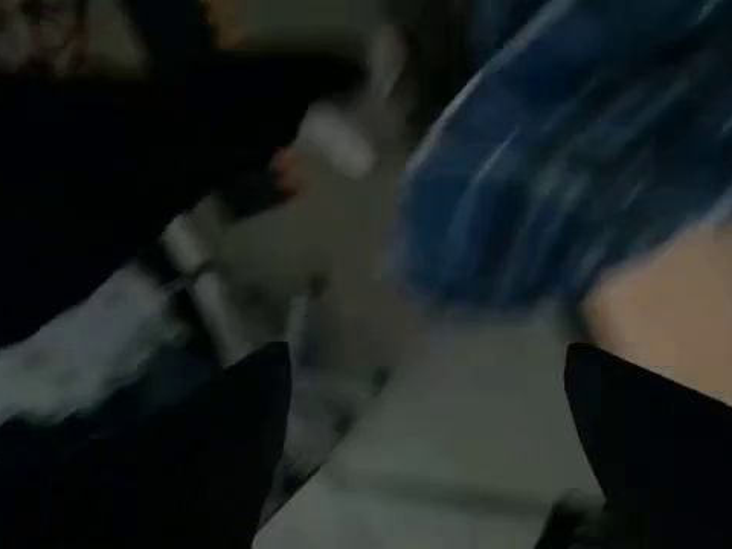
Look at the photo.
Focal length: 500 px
Operator: Estimate the real-world distance between pixel 632,321 and pixel 439,371.
Robot: I'd say 1.31 m.
Operator: Estimate the real-world distance between pixel 531,409 and pixel 104,44.
Robot: I'd say 2.01 m.
Operator: Estimate the real-world distance between pixel 244,314 and pixel 314,336.
Robot: I'd say 0.39 m.
